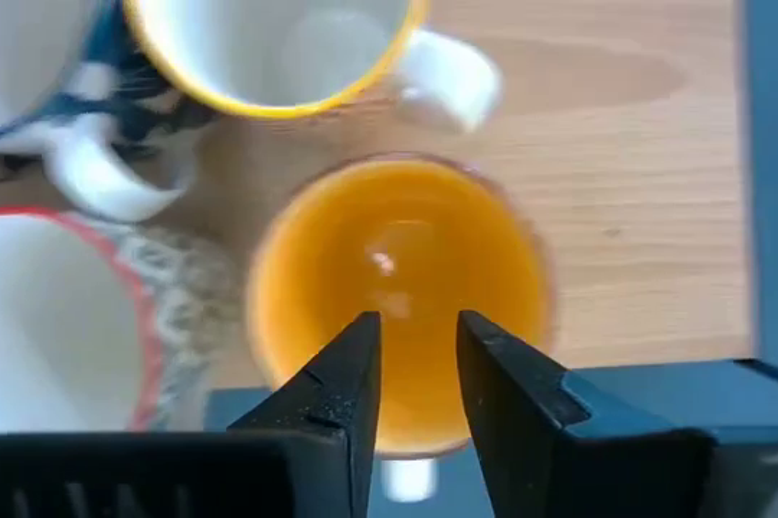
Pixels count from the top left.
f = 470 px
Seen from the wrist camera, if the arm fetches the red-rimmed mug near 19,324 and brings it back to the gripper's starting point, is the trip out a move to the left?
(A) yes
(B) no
(A) yes
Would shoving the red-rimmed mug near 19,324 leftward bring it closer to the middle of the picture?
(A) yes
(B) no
(B) no
